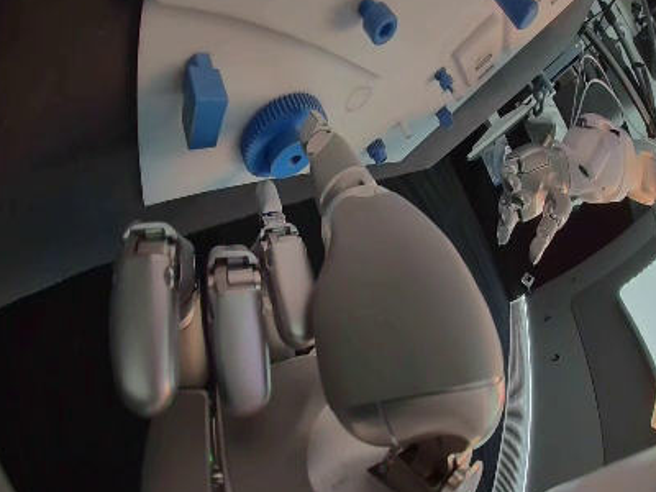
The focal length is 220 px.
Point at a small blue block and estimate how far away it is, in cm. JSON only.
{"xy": [204, 99], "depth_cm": 6.2}
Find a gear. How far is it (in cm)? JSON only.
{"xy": [281, 136], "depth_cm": 12.2}
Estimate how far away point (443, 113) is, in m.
0.269
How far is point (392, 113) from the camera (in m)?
0.213
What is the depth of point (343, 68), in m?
0.121
